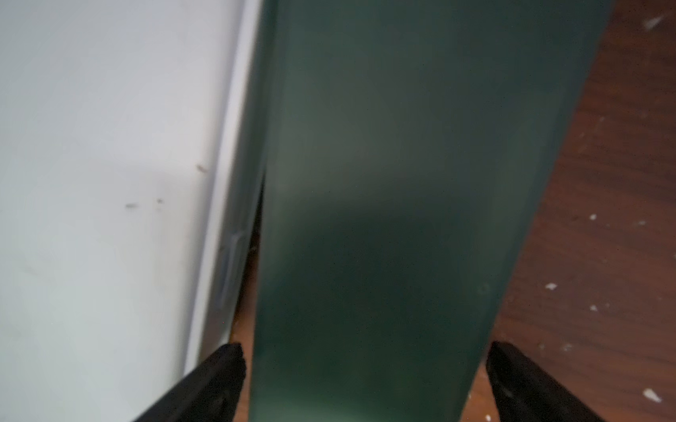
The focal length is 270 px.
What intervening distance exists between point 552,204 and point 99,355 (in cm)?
16.0

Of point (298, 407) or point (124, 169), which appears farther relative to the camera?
point (298, 407)

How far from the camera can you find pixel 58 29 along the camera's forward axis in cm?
6.6

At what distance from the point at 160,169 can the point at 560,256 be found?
12.9 centimetres

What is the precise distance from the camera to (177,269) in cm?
8.2

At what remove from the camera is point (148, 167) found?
0.073 m

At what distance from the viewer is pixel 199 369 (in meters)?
0.078

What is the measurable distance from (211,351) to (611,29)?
160 millimetres

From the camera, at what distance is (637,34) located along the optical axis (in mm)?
73

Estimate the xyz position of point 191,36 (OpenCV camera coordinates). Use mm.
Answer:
(-34, -38, 63)

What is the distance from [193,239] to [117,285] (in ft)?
0.100

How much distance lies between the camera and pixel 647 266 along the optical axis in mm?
86

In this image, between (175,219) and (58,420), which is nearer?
(175,219)

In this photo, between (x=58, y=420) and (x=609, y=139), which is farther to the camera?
(x=58, y=420)

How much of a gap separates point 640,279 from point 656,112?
5.2 centimetres

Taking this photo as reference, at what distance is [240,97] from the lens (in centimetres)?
6.6

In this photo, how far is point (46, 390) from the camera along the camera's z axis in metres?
0.102

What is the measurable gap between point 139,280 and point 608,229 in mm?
153

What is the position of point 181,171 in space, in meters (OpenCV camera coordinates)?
(-0.041, -0.010, 0.072)

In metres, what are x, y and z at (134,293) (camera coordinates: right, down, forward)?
(-0.062, 0.023, 0.086)

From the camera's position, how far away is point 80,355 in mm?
96
